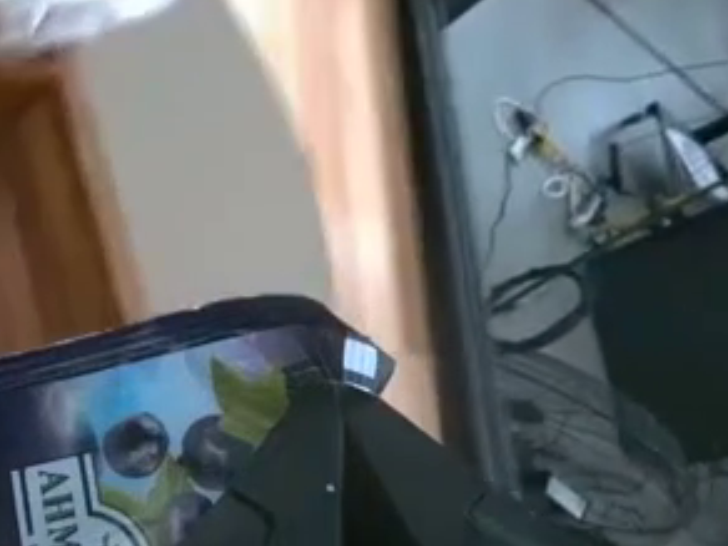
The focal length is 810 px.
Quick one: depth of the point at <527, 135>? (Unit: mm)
That's 2524 millimeters.
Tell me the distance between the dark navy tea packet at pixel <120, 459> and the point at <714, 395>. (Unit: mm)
~2172 millimeters
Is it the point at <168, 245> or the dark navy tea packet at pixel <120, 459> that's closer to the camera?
It's the dark navy tea packet at pixel <120, 459>.
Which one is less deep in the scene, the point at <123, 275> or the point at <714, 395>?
It's the point at <123, 275>.
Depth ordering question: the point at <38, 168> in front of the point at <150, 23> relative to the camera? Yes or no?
yes
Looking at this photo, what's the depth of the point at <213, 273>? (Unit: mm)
Roughly 279 millimeters.
